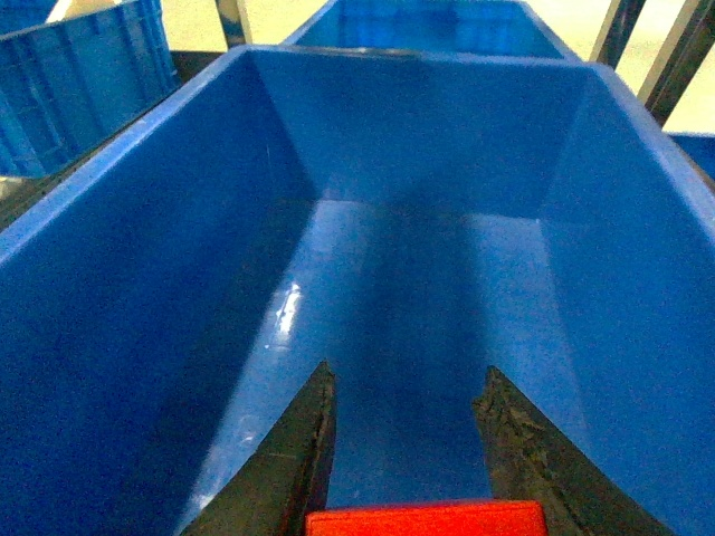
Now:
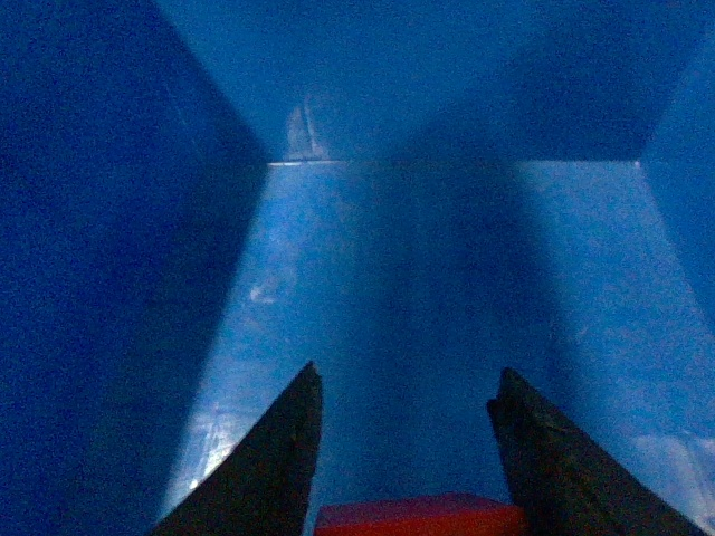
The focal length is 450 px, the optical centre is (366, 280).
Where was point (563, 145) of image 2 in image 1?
[497, 209]
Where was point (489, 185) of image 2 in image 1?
[452, 228]
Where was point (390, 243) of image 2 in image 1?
[389, 251]
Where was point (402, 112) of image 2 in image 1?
[404, 180]
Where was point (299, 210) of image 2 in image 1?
[337, 229]
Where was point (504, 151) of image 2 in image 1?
[462, 210]
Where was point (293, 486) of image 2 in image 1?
on the gripper
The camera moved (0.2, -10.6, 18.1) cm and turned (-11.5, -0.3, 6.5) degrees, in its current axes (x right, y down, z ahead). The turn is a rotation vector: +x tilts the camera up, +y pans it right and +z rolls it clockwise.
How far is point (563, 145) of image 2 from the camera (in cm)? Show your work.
In image 1: (497, 209)
Lens distortion: small
Without the rotation = (497, 209) rotated by (11.5, 0.3, -6.5) degrees = (492, 96)
Parallax in x = 492 - 563 = -71 px
Pixels from centre = 492 - 366 = 126 px
Depth = (focal length * move right - pixels from centre * move ahead) / parallax = (450 * 0.2 - 126 * 18.1) / (-71) = (90 - 2280.6) / (-71) = -2190.6 / (-71) = 30.9 cm
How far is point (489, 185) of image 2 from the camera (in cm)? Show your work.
In image 1: (452, 228)
Lens distortion: small
Without the rotation = (452, 228) rotated by (11.5, 0.3, -6.5) degrees = (447, 123)
Parallax in y = 123 - 185 = -62 px
Pixels from centre = 123 - 280 = -157 px
Depth = (focal length * move down - pixels from centre * move ahead) / parallax = (450 * (-10.6) - (-157) * 18.1) / (-62) = (-4770 - (-2841.7)) / (-62) = -1928.3 / (-62) = 31.1 cm
